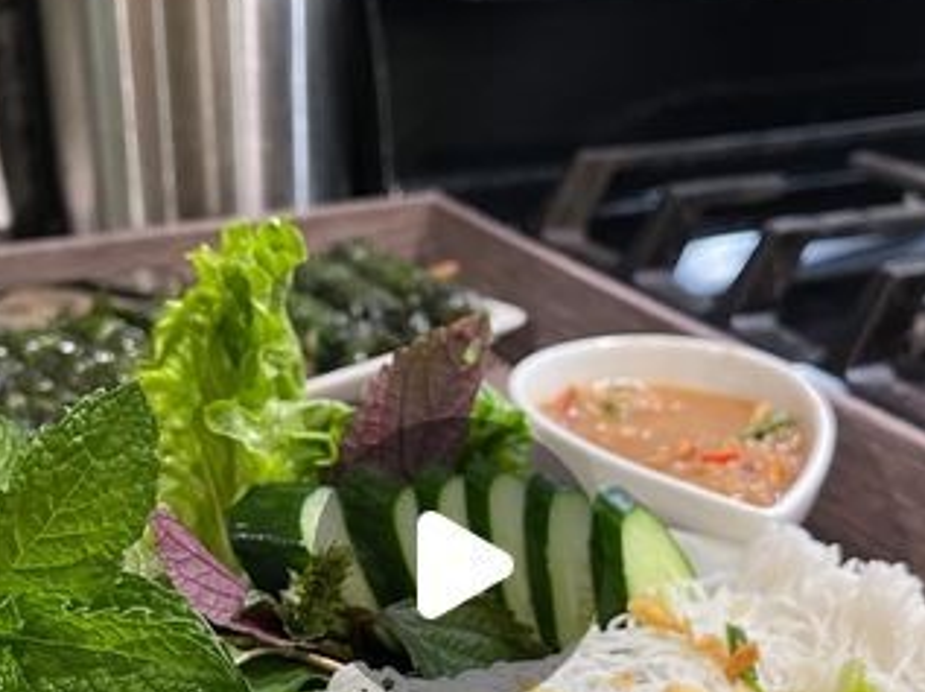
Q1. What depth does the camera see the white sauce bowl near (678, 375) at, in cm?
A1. About 50.9 centimeters

